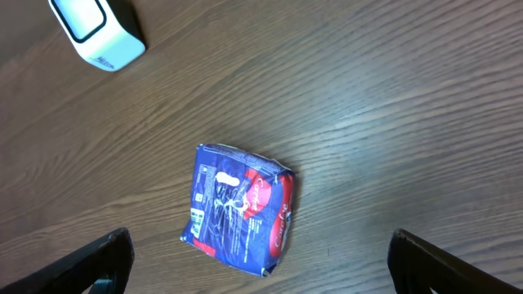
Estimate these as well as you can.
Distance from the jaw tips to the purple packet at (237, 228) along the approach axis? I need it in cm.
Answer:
15.6 cm from the fingertips.
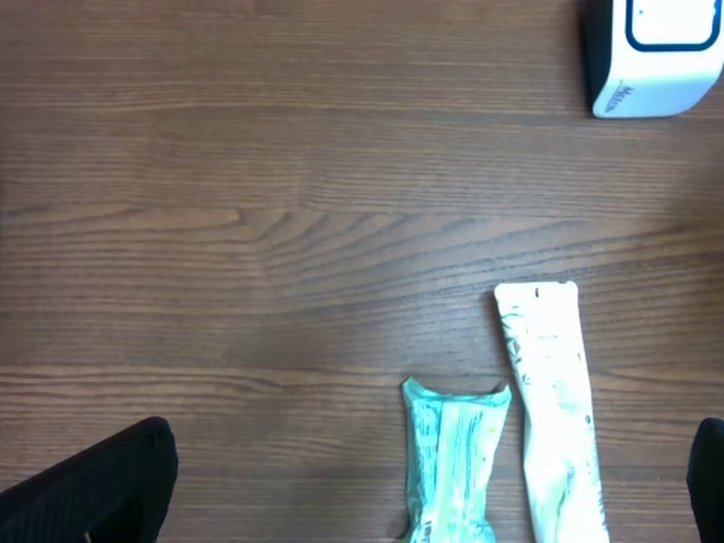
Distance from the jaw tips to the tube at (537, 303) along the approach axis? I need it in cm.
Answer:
24.0 cm from the fingertips.
